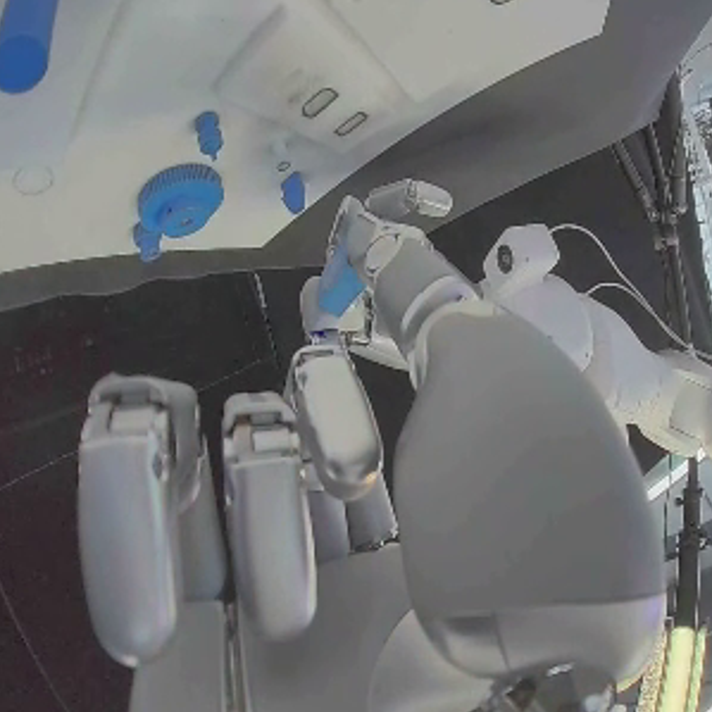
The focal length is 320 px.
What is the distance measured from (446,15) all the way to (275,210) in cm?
22.3

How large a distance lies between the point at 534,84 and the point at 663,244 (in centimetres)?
49.7

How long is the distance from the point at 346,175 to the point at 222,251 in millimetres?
157

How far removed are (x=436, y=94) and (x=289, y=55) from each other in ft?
0.417

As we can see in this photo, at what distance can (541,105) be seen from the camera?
263 millimetres

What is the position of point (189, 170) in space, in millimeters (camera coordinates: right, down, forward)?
(-112, -96, 185)

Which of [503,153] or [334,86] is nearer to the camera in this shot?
[334,86]

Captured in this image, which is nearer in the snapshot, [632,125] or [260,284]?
[632,125]

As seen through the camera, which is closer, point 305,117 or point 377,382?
point 305,117

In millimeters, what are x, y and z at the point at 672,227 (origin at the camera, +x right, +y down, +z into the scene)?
(610, -210, 407)

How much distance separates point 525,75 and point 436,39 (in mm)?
118

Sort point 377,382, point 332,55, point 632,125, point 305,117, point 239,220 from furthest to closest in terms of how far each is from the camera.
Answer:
point 377,382, point 632,125, point 239,220, point 305,117, point 332,55

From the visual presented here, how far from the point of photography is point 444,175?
1.261 ft

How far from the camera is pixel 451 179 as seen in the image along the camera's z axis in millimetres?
415

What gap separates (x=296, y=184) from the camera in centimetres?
25.8

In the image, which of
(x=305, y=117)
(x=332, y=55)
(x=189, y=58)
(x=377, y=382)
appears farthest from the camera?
(x=377, y=382)

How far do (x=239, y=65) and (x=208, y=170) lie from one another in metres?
0.081

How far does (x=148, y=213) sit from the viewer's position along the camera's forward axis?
187 mm

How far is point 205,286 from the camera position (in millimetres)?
848

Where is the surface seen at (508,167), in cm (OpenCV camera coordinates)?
(23.3, -24.0, 43.2)

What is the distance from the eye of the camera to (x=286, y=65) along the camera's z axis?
140mm

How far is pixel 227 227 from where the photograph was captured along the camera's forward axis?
0.972 feet

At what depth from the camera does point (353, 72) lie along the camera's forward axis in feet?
0.532
